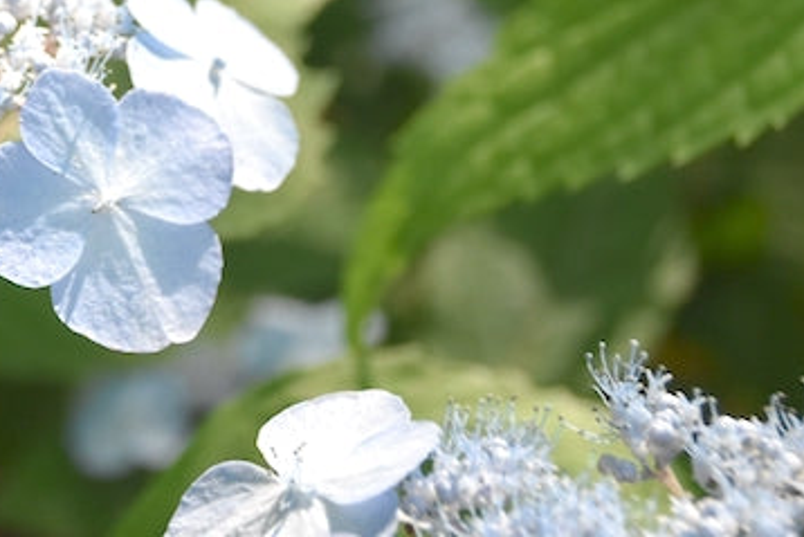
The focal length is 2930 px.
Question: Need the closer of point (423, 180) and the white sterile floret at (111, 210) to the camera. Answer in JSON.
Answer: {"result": "white sterile floret at (111, 210)"}

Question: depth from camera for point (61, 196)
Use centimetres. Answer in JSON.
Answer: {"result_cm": 26.8}

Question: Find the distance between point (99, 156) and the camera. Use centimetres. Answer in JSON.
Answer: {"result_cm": 26.9}

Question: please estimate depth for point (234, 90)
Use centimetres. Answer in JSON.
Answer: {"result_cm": 29.6}

